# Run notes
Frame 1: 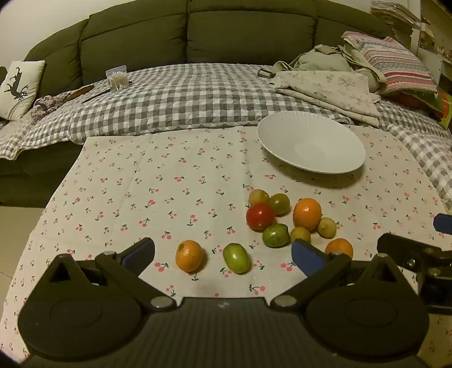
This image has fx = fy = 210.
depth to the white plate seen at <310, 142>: 40.4 cm.
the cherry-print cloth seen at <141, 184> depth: 34.2 cm.
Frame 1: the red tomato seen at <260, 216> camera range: 25.5 cm.
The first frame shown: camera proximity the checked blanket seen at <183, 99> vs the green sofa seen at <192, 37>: The checked blanket.
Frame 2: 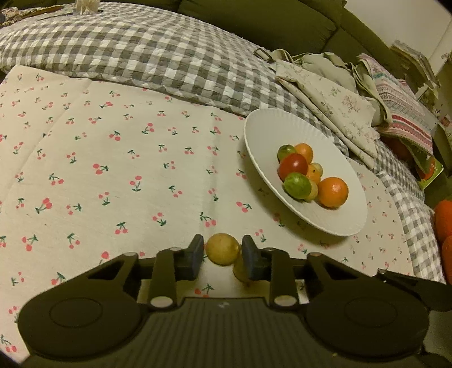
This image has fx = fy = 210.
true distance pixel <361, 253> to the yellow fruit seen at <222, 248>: 22.9 cm.
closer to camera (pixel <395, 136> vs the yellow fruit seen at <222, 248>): The yellow fruit seen at <222, 248>.
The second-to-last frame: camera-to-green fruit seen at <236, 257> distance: 21.9 cm.
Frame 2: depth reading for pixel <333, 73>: 50.8 cm.
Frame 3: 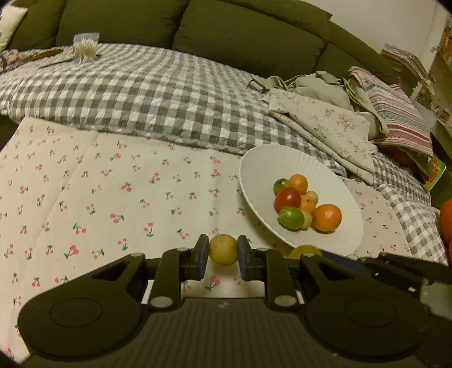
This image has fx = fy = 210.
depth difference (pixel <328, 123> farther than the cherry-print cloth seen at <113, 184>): 24.8 cm.
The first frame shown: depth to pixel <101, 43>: 72.4 cm.
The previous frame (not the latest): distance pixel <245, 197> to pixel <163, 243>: 10.3 cm.
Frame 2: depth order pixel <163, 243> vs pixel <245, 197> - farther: Pixel <245, 197>.
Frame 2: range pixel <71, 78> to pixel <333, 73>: 66.3 cm.
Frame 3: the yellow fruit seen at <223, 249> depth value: 15.5 cm.
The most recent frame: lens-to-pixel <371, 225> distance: 32.7 cm.
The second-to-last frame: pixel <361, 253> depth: 25.3 cm.
